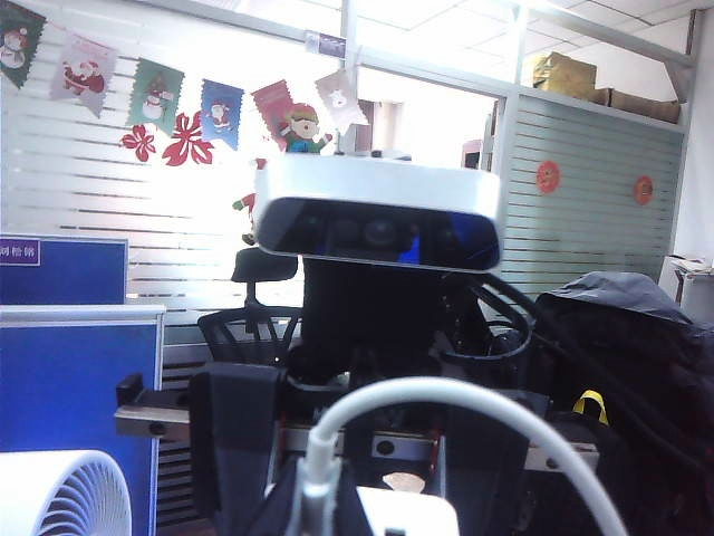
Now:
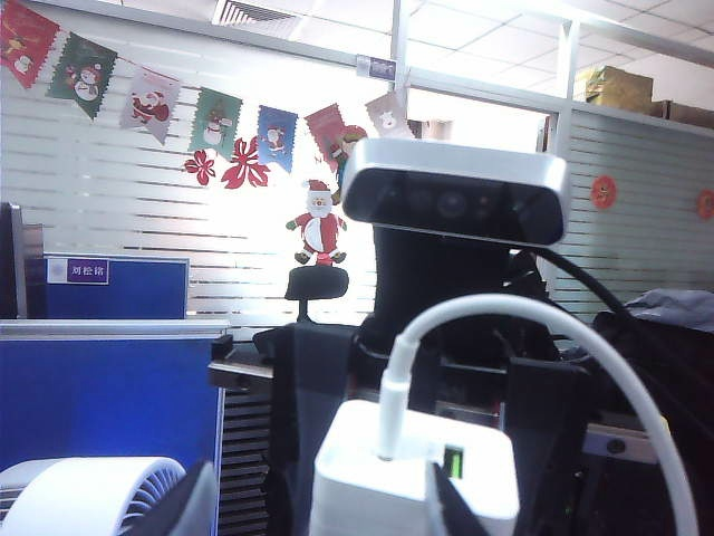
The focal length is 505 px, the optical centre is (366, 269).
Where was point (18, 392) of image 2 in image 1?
out of view
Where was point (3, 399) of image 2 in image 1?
out of view
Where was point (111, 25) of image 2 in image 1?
out of view
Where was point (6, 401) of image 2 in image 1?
out of view
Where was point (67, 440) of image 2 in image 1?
out of view
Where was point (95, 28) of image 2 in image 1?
out of view
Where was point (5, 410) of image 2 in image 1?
out of view
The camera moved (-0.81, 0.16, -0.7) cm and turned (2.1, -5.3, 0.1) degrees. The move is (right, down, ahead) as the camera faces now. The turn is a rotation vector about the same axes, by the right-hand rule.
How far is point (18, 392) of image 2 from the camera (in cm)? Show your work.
Match in image 1: out of view, so can't triangulate
Estimated depth ≈ 62.1 cm
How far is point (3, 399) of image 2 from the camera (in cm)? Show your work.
Match in image 1: out of view, so can't triangulate
Estimated depth ≈ 61.5 cm
